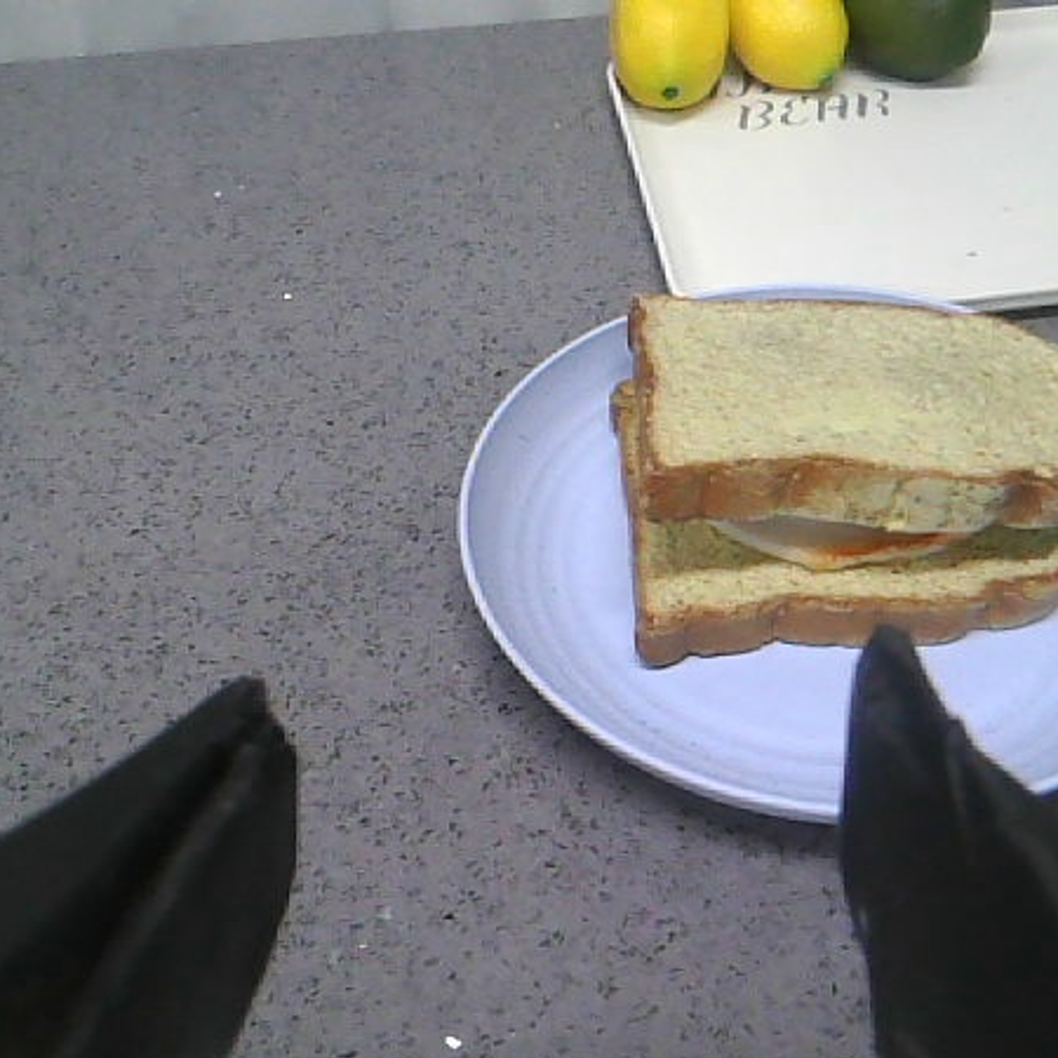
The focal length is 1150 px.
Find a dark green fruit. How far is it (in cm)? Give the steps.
Pixel: (915, 41)
Edges: (852, 41), (983, 41)
Apparent size = 983 - 852 = 131 px
Physical size ≈ 6.5 cm
Distance = focal length · physical size / apparent size = 1150 · 6.5 / 131 = 57.1 cm
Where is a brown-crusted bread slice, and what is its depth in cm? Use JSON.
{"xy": [864, 412], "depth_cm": 33.6}
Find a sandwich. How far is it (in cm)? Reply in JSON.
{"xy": [842, 469], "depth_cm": 31.2}
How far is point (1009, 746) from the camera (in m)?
0.318
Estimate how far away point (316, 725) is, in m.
0.339
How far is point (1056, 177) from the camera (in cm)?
53.6
